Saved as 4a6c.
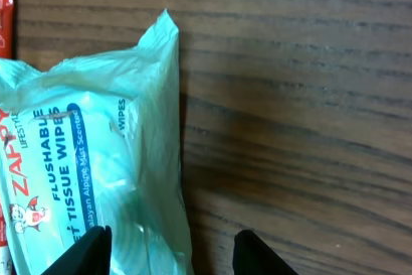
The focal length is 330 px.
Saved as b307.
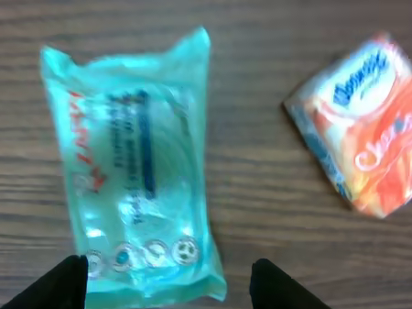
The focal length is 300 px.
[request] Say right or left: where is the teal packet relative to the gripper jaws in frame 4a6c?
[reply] left
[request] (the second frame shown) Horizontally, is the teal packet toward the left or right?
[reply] left
